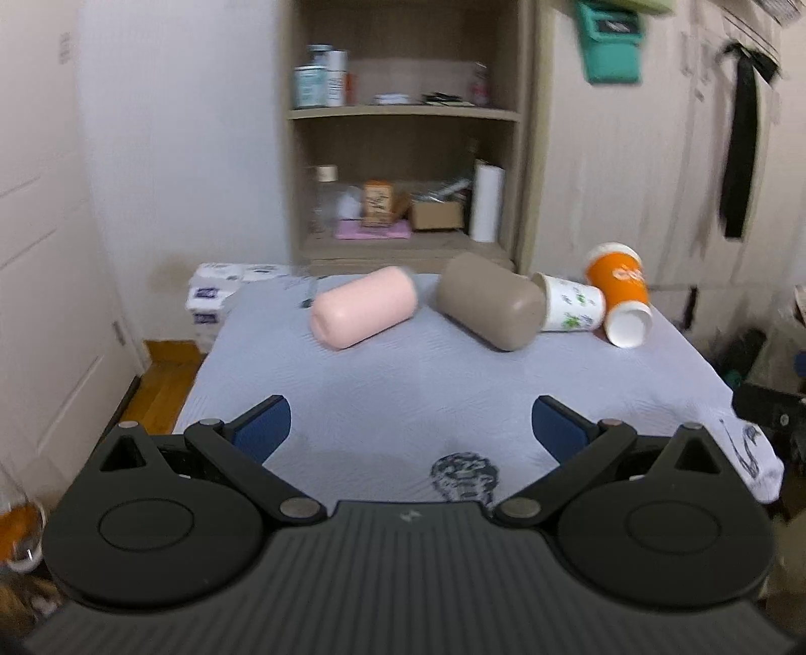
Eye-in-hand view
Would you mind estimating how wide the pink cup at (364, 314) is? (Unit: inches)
The pink cup at (364, 314) has a width of 2.4 inches.
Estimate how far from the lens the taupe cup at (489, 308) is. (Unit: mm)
The camera sees the taupe cup at (489, 308) at a depth of 368 millimeters.
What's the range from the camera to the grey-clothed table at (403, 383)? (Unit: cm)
Seen from the camera, the grey-clothed table at (403, 383) lies at a depth of 34.1 centimeters.
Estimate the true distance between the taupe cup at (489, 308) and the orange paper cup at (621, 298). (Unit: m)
The Euclidean distance from the taupe cup at (489, 308) to the orange paper cup at (621, 298) measures 0.168 meters.
